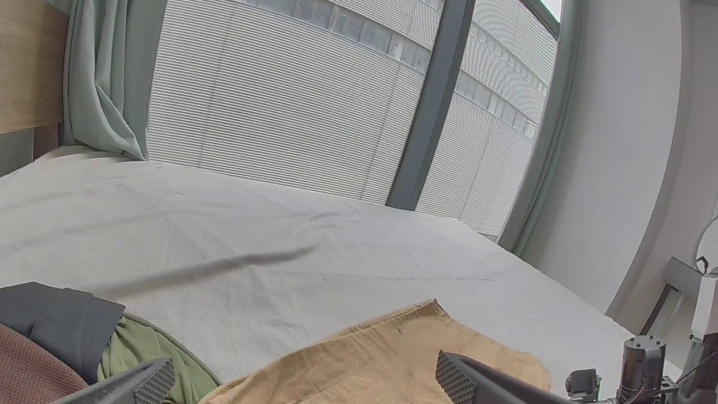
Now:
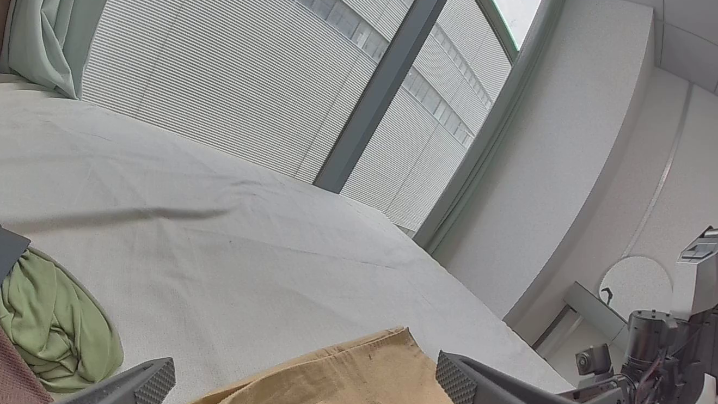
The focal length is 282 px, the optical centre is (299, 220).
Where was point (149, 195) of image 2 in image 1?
[235, 243]
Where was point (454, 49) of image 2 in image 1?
[491, 39]
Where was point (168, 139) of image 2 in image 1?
[239, 185]
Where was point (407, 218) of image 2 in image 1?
[487, 223]
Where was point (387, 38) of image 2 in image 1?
[424, 45]
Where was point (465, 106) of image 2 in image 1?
[518, 94]
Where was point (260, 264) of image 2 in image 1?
[360, 299]
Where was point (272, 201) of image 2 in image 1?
[354, 230]
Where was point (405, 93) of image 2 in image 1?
[456, 96]
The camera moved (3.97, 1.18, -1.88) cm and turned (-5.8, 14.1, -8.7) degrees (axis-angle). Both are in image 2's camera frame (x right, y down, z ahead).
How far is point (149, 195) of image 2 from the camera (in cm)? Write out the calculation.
In image 1: (235, 243)
Lens distortion: too large to triangulate
Depth by eye ~ 50.2 cm
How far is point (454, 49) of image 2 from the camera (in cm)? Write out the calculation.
In image 1: (491, 39)
Lens distortion: too large to triangulate
Depth by eye ~ 143.5 cm
